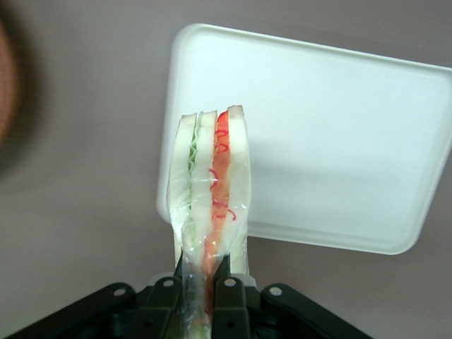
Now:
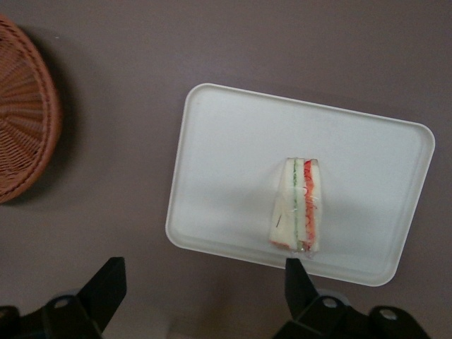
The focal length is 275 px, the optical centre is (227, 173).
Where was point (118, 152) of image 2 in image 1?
[94, 116]
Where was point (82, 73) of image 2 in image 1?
[36, 13]
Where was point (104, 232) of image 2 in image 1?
[86, 213]
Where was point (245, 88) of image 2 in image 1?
[247, 30]
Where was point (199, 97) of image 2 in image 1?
[192, 44]
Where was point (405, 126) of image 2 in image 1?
[435, 73]
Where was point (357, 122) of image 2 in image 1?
[379, 69]
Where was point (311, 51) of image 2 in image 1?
out of view
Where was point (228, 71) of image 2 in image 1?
[226, 9]
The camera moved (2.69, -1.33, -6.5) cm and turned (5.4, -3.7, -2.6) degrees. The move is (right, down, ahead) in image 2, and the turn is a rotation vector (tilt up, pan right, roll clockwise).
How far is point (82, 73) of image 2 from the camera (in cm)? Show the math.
Same point in image 1: (36, 13)
Lens distortion: small
With the camera's turn undone = (36, 13) rotated by (-5.4, 3.7, 2.6) degrees = (76, 44)
Shift in y = 44 - 73 = -29 px
Pixels from centre = 44 - 173 = -129 px
Depth = (focal length * move down - pixels from centre * move ahead) / shift = (275 * (-1.33) - (-129) * (-6.5)) / (-29) = (-365.75 - 838.5) / (-29) = -1204.25 / (-29) = 41.5 cm
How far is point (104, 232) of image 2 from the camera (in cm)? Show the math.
Same point in image 1: (86, 213)
Lens distortion: small
With the camera's turn undone = (86, 213) rotated by (-5.4, 3.7, 2.6) degrees = (103, 232)
Shift in x = 103 - 104 = -1 px, too small to triangulate
Estimated depth ≈ 46.2 cm
